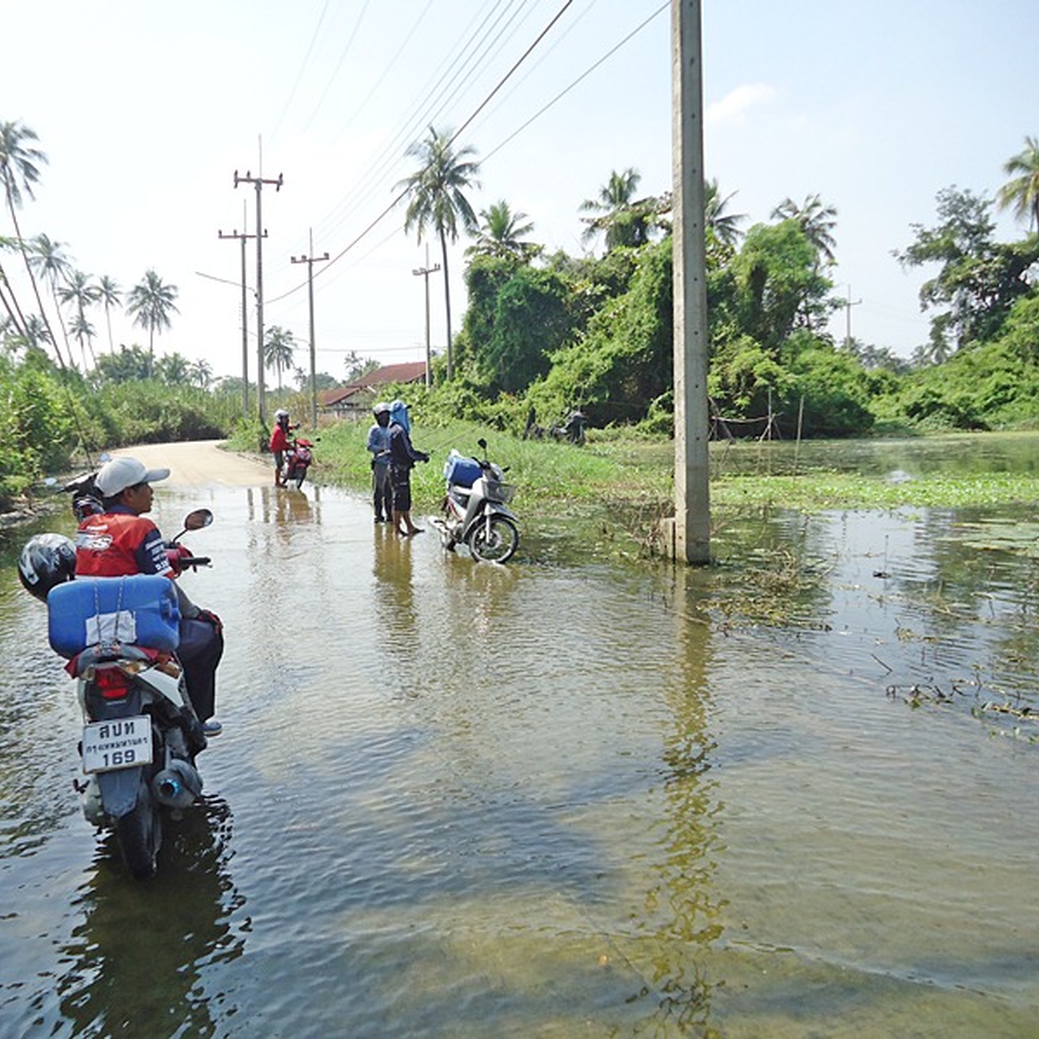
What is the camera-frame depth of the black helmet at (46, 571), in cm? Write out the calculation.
Edges: (46, 533), (45, 601)
True size across the line of sight ≈ 33.0 cm
Apparent size = sqrt((46 - 45)^2 + (601 - 533)^2) = 68 px
Focal length ≈ 890 px
Depth = focal length * true size / apparent size = 890 * 33.0 / 68 = 431.9 cm
